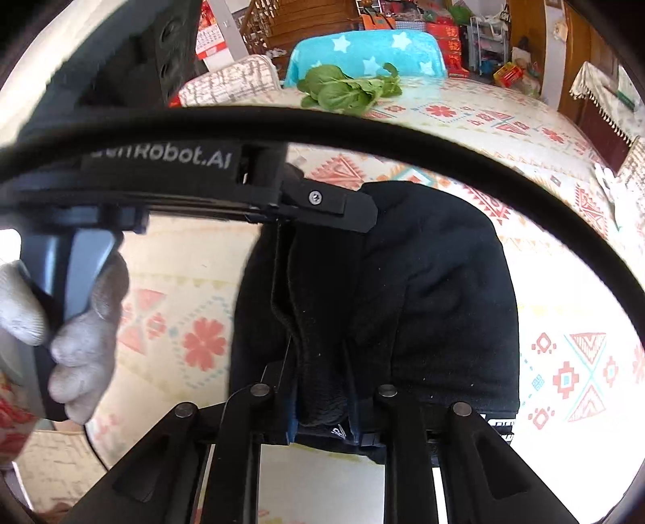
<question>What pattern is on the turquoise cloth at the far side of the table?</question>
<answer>White stars</answer>
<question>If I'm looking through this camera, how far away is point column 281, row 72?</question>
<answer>Roughly 63.4 cm.</answer>
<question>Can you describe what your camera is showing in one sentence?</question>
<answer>A black gripper is over a folded dark piece of fabric on a table with a patterned cloth, with leafy greens and a turquoise cloth further back and a gray-gloved hand at the left.</answer>
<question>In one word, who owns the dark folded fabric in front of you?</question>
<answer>Unknown</answer>
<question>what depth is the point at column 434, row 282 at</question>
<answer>Around 14.7 cm.</answer>
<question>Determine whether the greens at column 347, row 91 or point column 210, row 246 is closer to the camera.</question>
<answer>Closer: point column 210, row 246</answer>
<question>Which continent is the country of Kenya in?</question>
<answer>Africa</answer>
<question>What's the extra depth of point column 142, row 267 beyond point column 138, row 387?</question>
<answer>Something like 9.3 cm.</answer>
